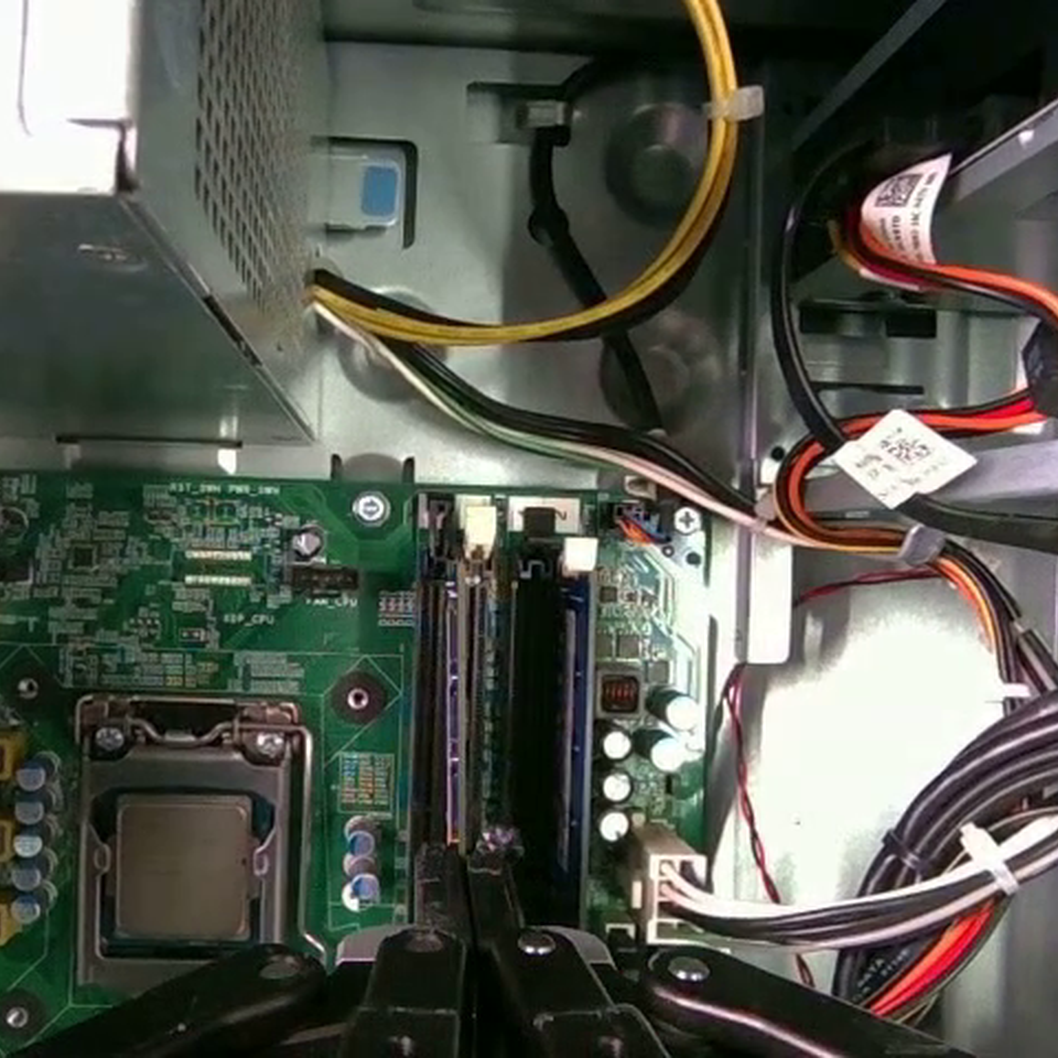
Input: For a 2 centimetres opening, is the square CPU socket narrow enough?
Output: No
Input: Please determine how far apart the green motherboard at column 40, row 574 and the square CPU socket at column 175, row 862 are. Answer in cm. A rough figure will do. Leave out the unit.
Output: 7
